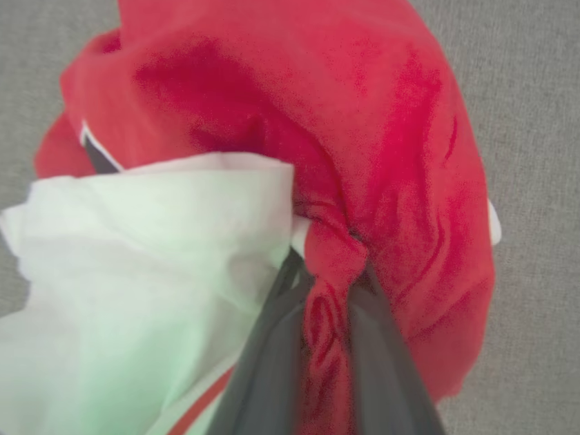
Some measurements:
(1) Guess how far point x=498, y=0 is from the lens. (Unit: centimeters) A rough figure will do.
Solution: Approx. 16 cm
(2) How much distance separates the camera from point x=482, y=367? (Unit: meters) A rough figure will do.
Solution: Approx. 0.15 m
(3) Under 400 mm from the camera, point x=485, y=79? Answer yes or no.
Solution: Yes
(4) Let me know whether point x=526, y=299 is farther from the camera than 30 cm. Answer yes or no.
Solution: No
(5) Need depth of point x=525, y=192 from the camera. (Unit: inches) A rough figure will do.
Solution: Approx. 6 in
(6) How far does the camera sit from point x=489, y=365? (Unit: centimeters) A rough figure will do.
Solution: Approx. 15 cm
